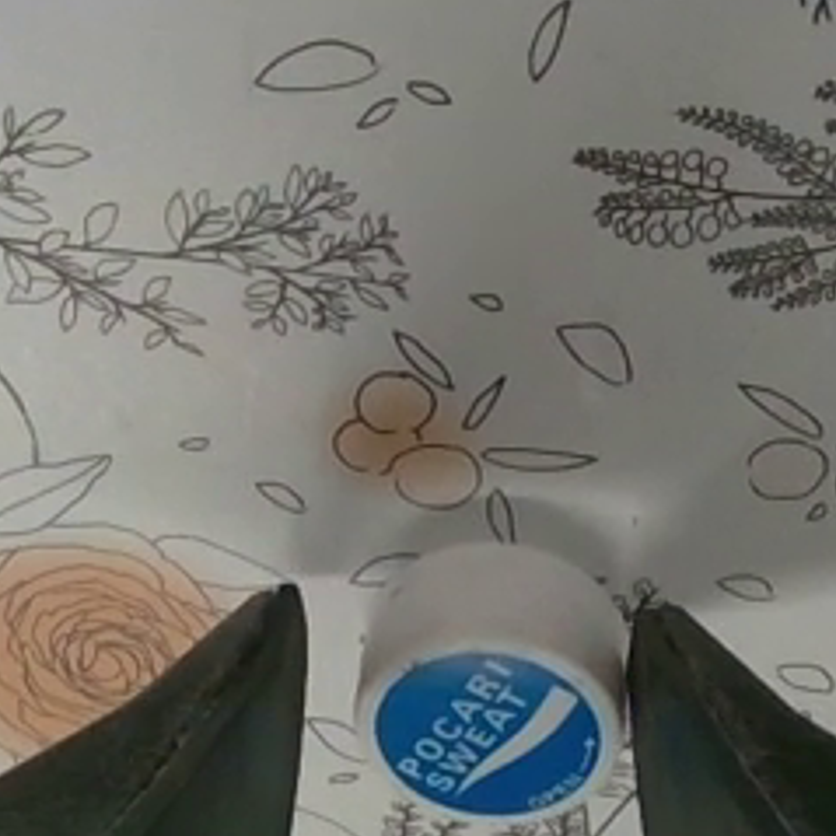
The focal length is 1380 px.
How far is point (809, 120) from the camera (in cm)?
12.3
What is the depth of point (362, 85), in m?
0.12
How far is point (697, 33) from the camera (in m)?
0.12
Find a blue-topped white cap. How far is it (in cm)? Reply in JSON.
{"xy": [491, 655], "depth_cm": 13.8}
